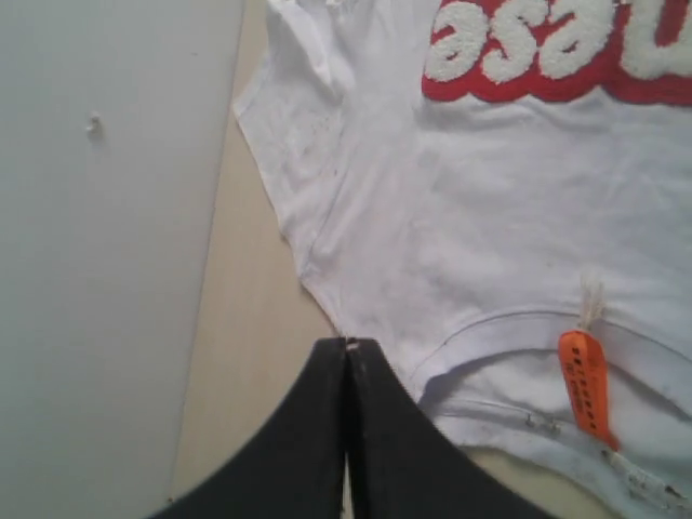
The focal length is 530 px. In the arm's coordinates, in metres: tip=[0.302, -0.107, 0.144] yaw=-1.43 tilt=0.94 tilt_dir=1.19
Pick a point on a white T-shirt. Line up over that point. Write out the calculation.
White T-shirt: at (462, 156)
Going straight down, the gripper lands at: (650, 326)
Offset right in the picture: about -0.100 m
Offset up in the picture: about 0.089 m
Picture right, in the arm's axes = (cos(yaw), sin(yaw)) = (cos(-1.43), sin(-1.43)) = (0.140, -0.990)
Picture up, in the arm's axes = (-sin(yaw), cos(yaw)) = (0.990, 0.140)
Move = offset right * picture right + offset up * picture up = -0.100 * (0.140, -0.990) + 0.089 * (0.990, 0.140) = (0.074, 0.111) m
Goal = tip + move = (0.302, -0.107) + (0.074, 0.111) = (0.376, 0.004) m
Length of the move = sqrt(0.074^2 + 0.111^2) = 0.133 m
Lined up before moving (within 0.02 m)? 0.133 >= 0.02, so no
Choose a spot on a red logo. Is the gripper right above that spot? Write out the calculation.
Red logo: at (498, 51)
Going straight down, the gripper lands at: (650, 326)
Offset right in the picture: about -0.075 m
Offset up in the picture: about 0.143 m
Picture right, in the arm's axes = (cos(yaw), sin(yaw)) = (cos(-1.43), sin(-1.43)) = (0.140, -0.990)
Picture up, in the arm's axes = (-sin(yaw), cos(yaw)) = (0.990, 0.140)
Move = offset right * picture right + offset up * picture up = -0.075 * (0.140, -0.990) + 0.143 * (0.990, 0.140) = (0.131, 0.094) m
Goal = tip + move = (0.302, -0.107) + (0.131, 0.094) = (0.433, -0.013) m
Length of the move = sqrt(0.131^2 + 0.094^2) = 0.161 m
Lined up (within 0.02 m)? 0.161 >= 0.02, so no
